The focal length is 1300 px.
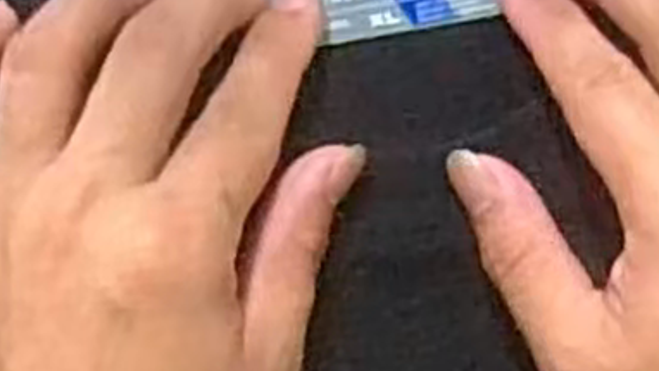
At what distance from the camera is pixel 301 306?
1.065 ft

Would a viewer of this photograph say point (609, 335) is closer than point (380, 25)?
Yes

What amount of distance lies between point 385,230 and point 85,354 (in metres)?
0.152

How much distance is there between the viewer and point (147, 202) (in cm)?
29.9

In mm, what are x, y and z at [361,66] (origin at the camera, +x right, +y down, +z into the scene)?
(10, -37, 407)

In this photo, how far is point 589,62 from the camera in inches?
12.74

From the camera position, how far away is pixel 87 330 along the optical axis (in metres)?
0.291

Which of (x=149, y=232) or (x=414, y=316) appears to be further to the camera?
(x=414, y=316)

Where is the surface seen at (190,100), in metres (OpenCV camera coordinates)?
(-0.034, -0.021, 0.324)

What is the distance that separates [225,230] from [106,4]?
6.6cm

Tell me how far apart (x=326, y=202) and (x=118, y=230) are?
0.058 metres

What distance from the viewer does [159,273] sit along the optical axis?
0.962ft

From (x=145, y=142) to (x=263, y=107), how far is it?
33mm

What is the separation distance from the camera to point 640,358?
30.7 centimetres

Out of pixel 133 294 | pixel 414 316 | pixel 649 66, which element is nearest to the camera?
pixel 133 294

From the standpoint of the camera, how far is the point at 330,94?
0.409 metres

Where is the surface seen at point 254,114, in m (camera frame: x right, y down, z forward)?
(-0.018, -0.017, 0.321)

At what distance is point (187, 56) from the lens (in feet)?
1.028

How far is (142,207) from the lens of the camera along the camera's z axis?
298 millimetres

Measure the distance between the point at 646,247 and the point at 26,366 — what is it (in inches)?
5.80

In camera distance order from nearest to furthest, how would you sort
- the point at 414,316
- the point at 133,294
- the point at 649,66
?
1. the point at 133,294
2. the point at 649,66
3. the point at 414,316

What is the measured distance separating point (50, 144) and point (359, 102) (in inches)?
5.04
